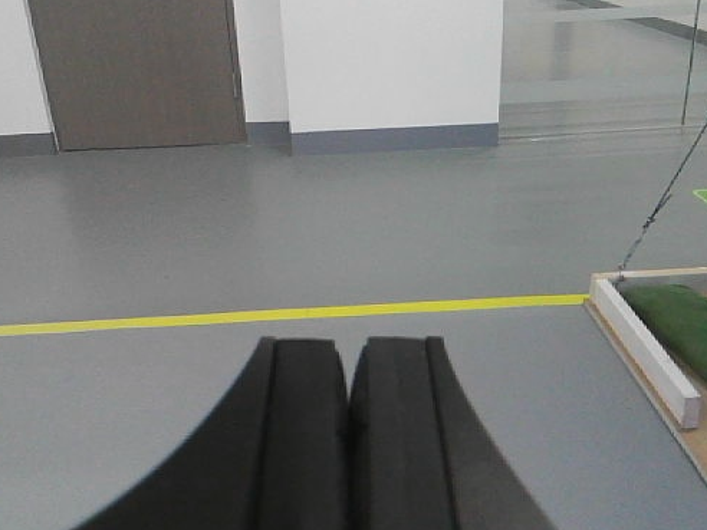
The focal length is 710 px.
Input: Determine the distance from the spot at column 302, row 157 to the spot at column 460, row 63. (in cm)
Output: ~81.8cm
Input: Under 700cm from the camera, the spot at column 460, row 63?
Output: yes
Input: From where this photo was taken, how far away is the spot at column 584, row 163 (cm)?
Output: ~293.9cm
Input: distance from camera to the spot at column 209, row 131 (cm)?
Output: ~339.7cm
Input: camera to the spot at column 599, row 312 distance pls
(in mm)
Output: ~1872mm
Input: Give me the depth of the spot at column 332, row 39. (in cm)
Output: ~298.8cm
